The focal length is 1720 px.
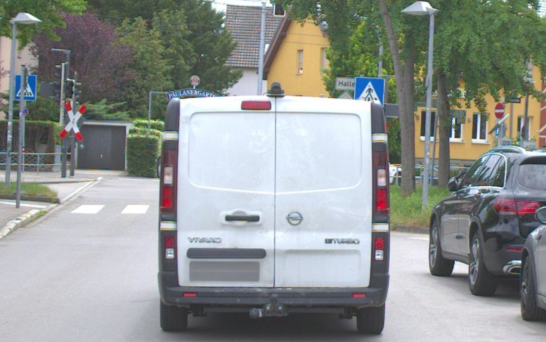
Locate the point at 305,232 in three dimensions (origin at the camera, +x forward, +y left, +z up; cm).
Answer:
(1305, -24, -46)

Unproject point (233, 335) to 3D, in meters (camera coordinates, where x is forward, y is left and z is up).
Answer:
(13.95, 0.32, -1.32)

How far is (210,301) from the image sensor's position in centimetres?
1279

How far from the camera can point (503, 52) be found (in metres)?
41.7

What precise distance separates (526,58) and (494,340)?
1088 inches

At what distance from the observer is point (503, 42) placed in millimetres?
41353

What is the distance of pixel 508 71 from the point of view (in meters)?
49.7

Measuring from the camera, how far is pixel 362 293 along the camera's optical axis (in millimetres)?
13023

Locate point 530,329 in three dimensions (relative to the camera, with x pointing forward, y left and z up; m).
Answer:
(15.07, -2.27, -1.39)

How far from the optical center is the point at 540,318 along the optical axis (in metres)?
15.9

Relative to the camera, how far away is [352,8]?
34.7m

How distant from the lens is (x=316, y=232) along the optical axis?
1305 cm

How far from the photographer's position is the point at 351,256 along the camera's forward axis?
13.1m
